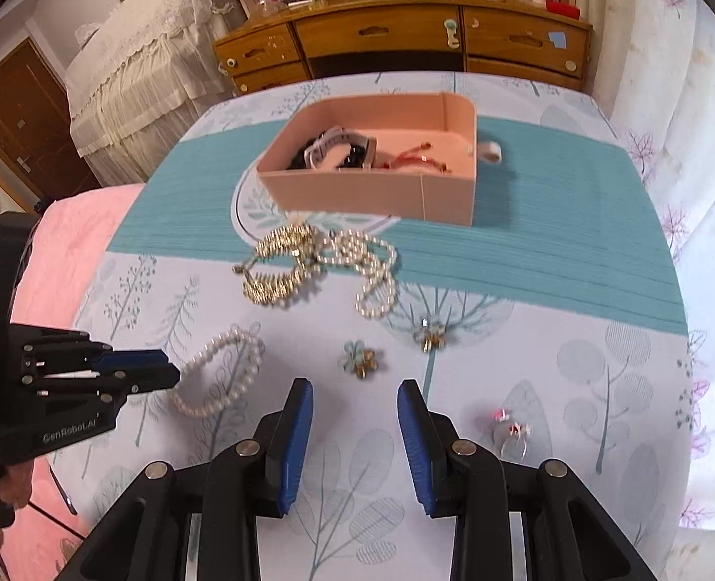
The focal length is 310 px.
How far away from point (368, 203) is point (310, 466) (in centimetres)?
19.2

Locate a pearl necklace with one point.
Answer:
(366,269)

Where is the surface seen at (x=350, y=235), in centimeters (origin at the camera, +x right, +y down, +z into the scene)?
(-0.5, -4.2, 23.6)

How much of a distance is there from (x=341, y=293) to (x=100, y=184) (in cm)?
261.8

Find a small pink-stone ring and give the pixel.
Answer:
[508, 422]

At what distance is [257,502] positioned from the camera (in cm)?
5.8

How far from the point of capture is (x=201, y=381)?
0.686 feet

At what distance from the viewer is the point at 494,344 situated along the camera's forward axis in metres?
0.178

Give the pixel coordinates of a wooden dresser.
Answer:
(391, 41)

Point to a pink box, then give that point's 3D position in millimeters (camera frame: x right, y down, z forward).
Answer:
(370, 194), at (10, -73, 227)

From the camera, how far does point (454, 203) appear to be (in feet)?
0.682

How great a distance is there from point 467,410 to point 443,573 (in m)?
0.102

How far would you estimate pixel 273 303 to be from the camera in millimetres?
227

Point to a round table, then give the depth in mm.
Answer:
(543, 280), 190 mm

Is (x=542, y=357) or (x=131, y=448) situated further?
(x=131, y=448)

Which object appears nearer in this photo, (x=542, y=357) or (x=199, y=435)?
(x=542, y=357)

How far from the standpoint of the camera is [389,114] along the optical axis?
286 millimetres

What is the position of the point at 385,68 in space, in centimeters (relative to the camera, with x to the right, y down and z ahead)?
(8.8, -68.9, 78.0)

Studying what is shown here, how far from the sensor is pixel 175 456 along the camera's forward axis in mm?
183

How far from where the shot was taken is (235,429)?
7.29 inches

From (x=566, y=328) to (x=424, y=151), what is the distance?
20.1 centimetres

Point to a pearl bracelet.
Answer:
[219, 377]

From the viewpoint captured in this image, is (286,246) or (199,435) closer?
(199,435)
